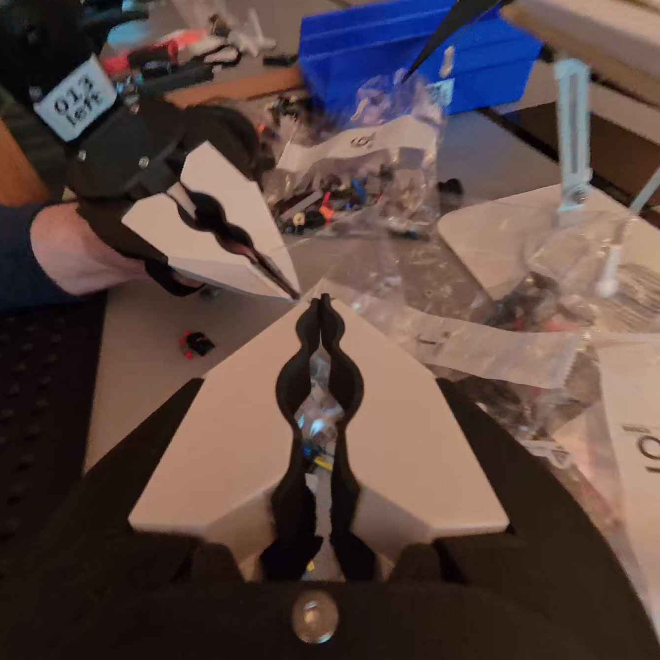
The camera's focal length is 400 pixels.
Distance of the surface at column 396, row 465 from the lens?
(a) 7.3 centimeters (b) 3.4 centimeters (c) 16.0 centimeters

a

Give me the direct distance from the surface at column 70, row 160 to the surface at column 345, row 1.
(a) 335.3 centimeters (b) 106.6 centimeters (c) 189.1 centimeters (d) 594.6 centimeters

b

How much farther into the scene does the surface at column 280, row 31 lie than the surface at column 186, row 74?
(a) 22.2 centimeters (b) 5.7 centimeters (c) 11.2 centimeters (d) 44.0 centimeters

a

Is it more than 70 centimeters from the camera to the surface at column 110, row 0?
(a) Yes (b) No

a

Straight-line distance, the surface at column 186, row 74 to the surface at column 527, row 304?
(a) 66.3 centimeters (b) 125.0 centimeters

a

The surface at column 70, row 160 and the surface at column 527, row 304: which one is nearer to the camera?
(a) the surface at column 70, row 160 (b) the surface at column 527, row 304

a

